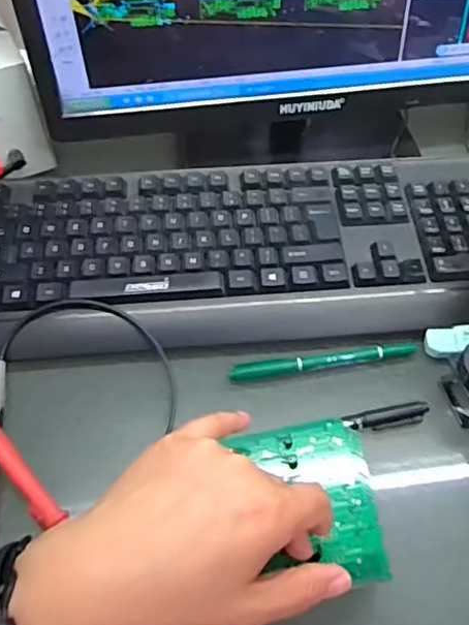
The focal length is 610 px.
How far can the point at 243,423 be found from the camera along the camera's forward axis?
349 millimetres

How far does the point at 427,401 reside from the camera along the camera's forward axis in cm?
43.7

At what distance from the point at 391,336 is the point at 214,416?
0.191m

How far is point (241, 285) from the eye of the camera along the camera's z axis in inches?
18.08

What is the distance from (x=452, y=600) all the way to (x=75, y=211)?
0.382 m

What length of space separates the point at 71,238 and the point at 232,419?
221mm

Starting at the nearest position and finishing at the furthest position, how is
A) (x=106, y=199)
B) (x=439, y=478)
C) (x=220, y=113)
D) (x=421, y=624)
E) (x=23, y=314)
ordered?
(x=421, y=624) → (x=439, y=478) → (x=23, y=314) → (x=106, y=199) → (x=220, y=113)

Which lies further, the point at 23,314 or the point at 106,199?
the point at 106,199

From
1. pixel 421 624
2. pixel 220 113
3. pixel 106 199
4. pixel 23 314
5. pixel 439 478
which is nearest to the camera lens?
pixel 421 624

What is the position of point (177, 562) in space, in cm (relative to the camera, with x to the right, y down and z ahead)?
(-2.2, 9.7, 24.8)

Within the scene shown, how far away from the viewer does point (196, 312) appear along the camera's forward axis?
45.3 centimetres

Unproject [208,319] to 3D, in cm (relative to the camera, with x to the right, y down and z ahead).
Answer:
(-1.9, 0.5, 45.4)

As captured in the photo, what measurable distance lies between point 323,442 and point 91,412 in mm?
168

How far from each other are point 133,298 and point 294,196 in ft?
0.511

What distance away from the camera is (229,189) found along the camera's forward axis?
1.654 ft

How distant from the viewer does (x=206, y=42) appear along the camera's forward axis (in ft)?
2.435

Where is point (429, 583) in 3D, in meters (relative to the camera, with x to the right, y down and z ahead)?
(0.119, 0.164, 0.380)

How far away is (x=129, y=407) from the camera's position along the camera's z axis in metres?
0.442

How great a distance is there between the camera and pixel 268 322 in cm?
45.9

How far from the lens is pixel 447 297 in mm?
459

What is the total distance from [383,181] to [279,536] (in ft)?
1.093

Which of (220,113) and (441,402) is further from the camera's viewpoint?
(220,113)

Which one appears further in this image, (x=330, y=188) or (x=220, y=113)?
(x=220, y=113)
